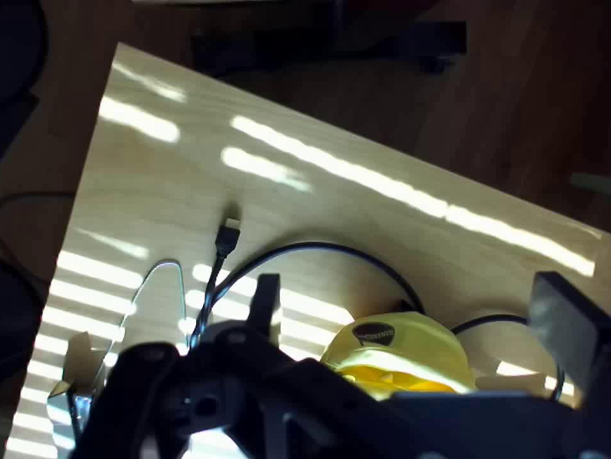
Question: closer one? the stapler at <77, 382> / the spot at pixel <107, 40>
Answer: the stapler at <77, 382>

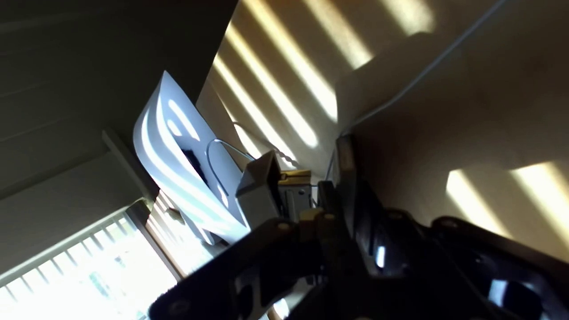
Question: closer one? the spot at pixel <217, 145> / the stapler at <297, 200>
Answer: the stapler at <297, 200>

